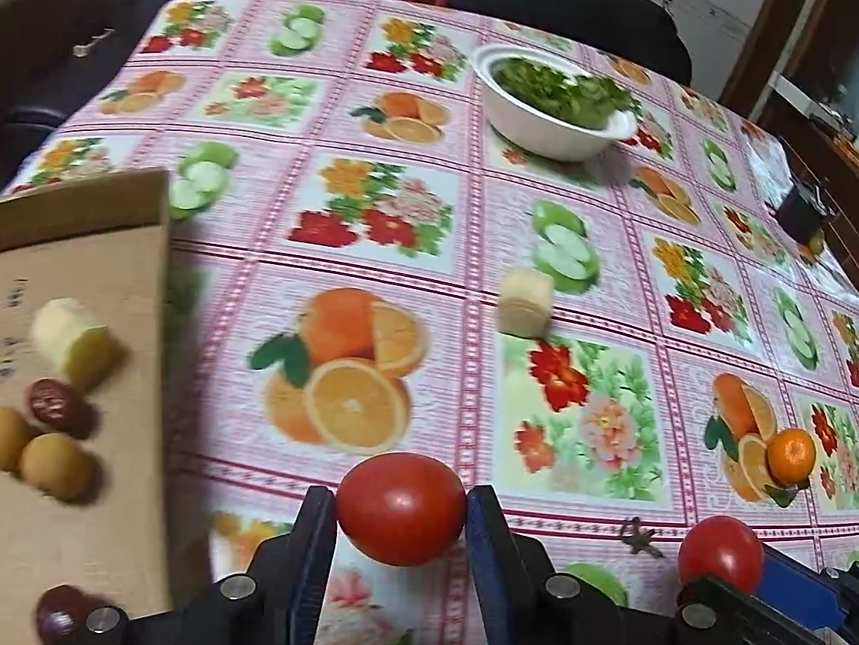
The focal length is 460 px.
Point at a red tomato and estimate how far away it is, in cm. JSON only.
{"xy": [402, 520], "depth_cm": 10.9}
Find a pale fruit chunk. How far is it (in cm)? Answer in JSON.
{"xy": [73, 342], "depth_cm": 16.1}
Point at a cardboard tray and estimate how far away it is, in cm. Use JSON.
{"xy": [9, 263], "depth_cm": 20.5}
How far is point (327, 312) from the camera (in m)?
0.228
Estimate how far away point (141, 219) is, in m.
0.235
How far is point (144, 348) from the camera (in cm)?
19.7
